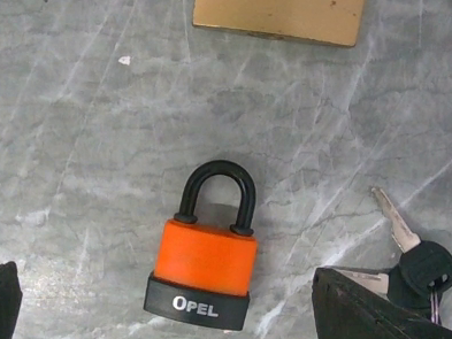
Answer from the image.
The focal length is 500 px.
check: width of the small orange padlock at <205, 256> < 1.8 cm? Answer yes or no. no
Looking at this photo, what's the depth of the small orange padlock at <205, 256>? 21.6 cm
